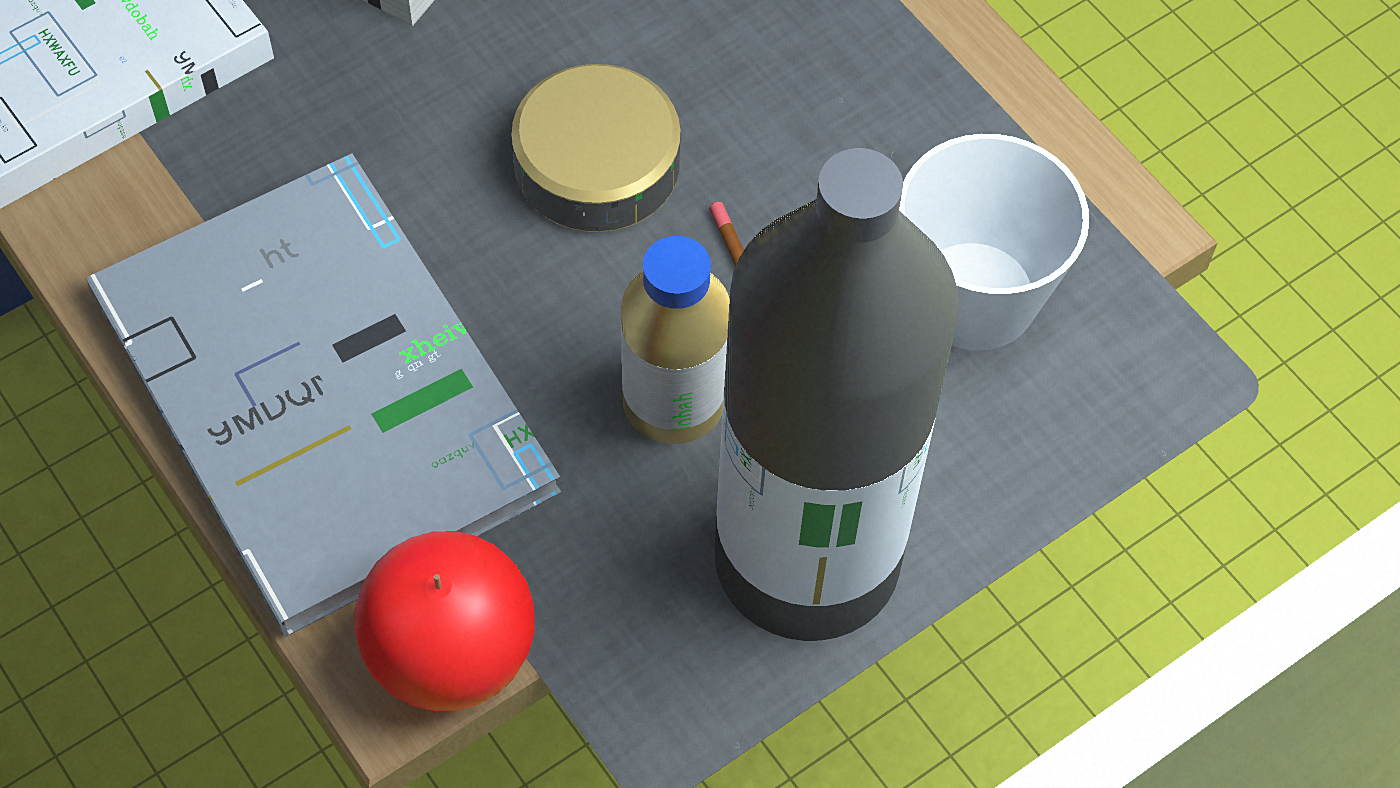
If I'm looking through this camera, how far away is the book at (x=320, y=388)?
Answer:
112.1 centimeters
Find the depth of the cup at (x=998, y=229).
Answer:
117.3 centimeters
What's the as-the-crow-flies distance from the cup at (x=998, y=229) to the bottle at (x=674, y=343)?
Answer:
21.0 centimeters
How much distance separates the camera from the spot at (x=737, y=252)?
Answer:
117.4 centimeters
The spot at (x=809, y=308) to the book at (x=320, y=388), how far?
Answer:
34.3 centimeters
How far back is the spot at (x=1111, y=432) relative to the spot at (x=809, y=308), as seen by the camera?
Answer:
27.6 centimeters
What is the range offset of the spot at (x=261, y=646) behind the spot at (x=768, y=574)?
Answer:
80.4 centimeters
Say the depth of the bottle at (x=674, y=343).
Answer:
105.1 centimeters
